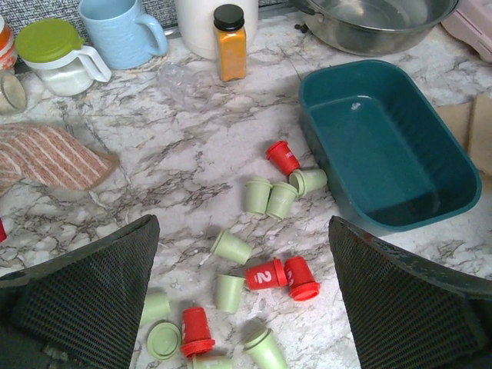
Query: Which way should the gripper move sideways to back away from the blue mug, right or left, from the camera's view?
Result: right
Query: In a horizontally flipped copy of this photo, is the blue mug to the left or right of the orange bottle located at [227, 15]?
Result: right
